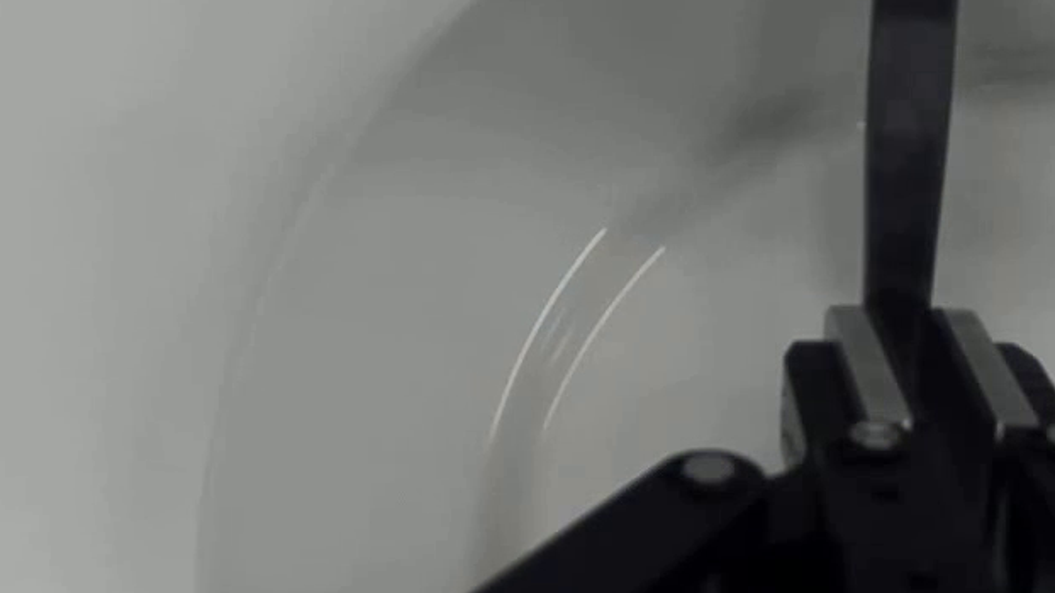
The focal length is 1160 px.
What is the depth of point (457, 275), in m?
0.179
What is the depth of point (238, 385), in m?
0.172
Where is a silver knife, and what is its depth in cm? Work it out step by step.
Location: (916, 27)
Edge pixels: (868, 41), (954, 46)
Size in the image = sqrt((954 - 868)^2 + (46 - 41)^2) = 86 px
Physical size: about 1.2 cm
Distance = focal length * physical size / size in the image = 1160 * 1.2 / 86 = 16.2 cm
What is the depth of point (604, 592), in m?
0.100
